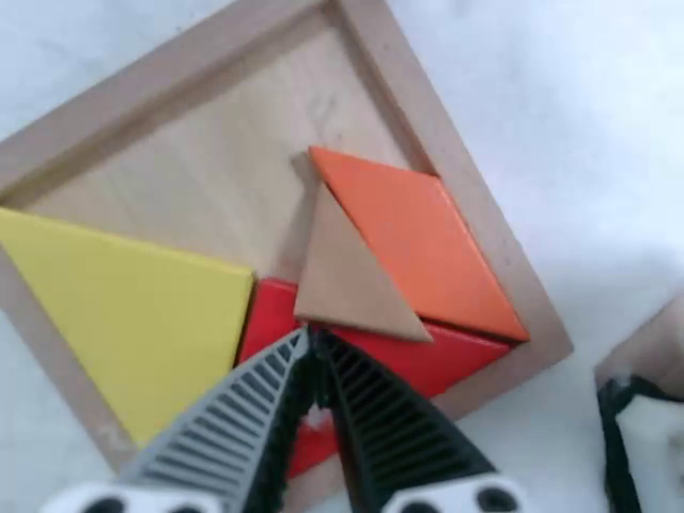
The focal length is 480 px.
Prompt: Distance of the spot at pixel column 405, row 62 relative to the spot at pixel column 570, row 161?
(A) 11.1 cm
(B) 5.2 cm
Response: B

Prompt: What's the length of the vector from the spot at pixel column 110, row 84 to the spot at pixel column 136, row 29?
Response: 1.8 cm.

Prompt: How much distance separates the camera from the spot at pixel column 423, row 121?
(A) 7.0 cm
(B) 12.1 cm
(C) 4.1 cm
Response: B

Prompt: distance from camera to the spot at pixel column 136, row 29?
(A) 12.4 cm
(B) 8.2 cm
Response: A

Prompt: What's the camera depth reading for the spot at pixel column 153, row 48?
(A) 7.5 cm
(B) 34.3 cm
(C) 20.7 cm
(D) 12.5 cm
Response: D

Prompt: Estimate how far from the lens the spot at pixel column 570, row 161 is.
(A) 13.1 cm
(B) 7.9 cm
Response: A

